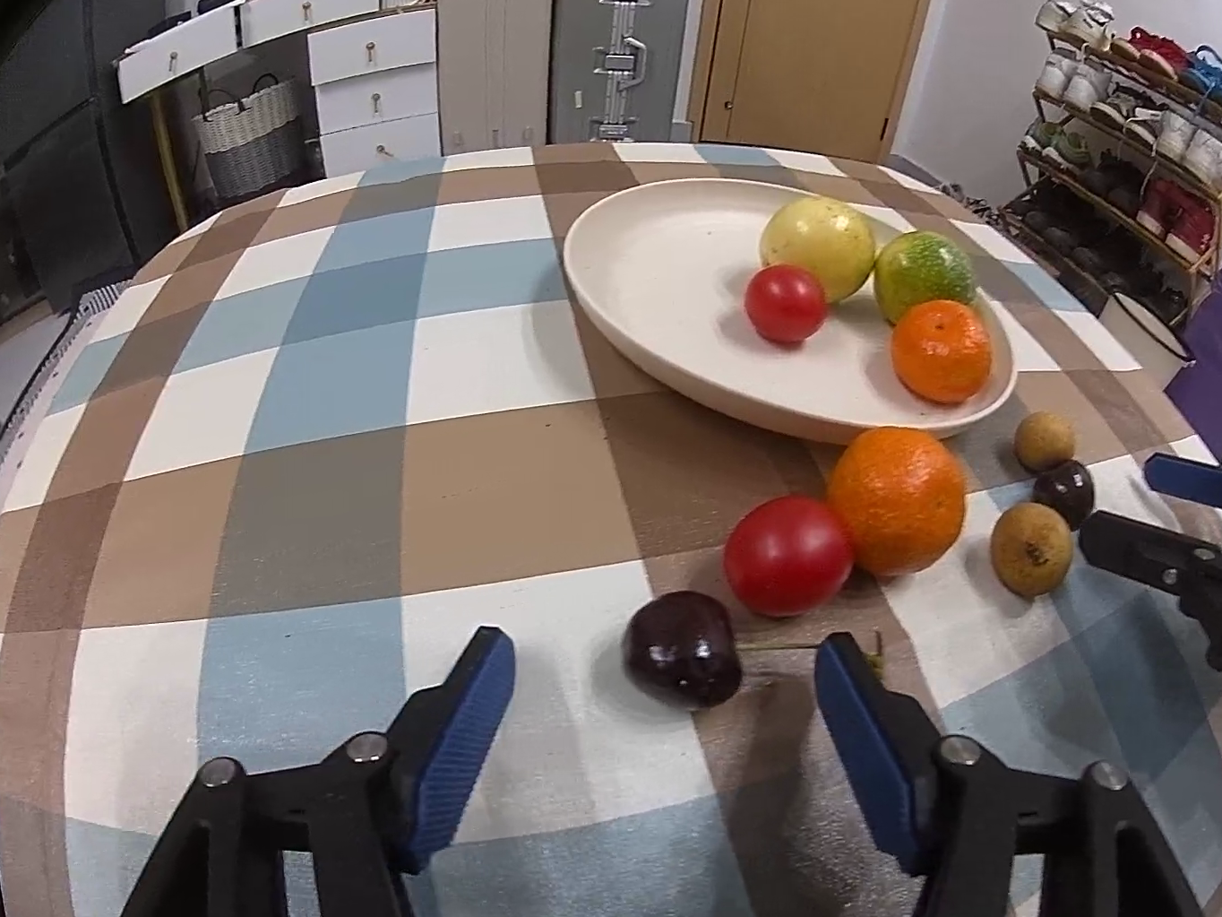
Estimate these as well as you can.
Input: After mirroring the image top-to-bottom, which would appear higher, the small red tomato at pixel (784, 302) or the bigger red tomato at pixel (788, 556)?
Output: the bigger red tomato
Input: Suppose the photo is turned upside down. Does the little orange at pixel (941, 351) end up nearer the top than the bigger red tomato at pixel (788, 556)?
Output: no
Input: Would it be accurate to say the dark cherry at pixel (681, 650) is farther from the camera than the little orange at pixel (941, 351)?
Output: no
Input: Would the bigger red tomato at pixel (788, 556) need a longer hook than the small red tomato at pixel (784, 302) to pull it in to the camera?
Output: no
